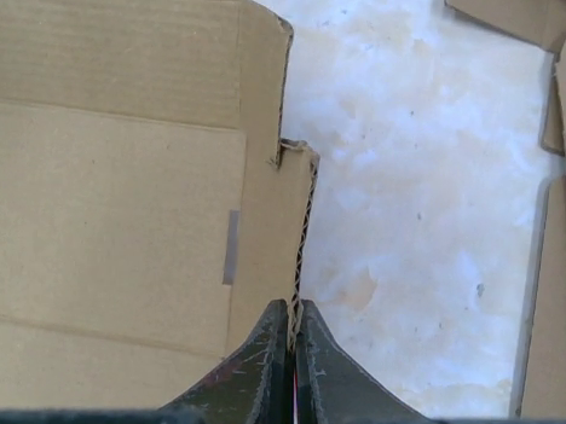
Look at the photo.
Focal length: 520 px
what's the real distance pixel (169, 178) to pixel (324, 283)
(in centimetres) 8.4 cm.
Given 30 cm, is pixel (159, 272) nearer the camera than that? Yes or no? Yes.
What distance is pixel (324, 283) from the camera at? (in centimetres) 23.9 cm.
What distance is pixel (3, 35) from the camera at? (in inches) 7.8 in.
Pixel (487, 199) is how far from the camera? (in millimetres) 251 mm.
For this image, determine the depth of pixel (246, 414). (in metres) 0.073 m.
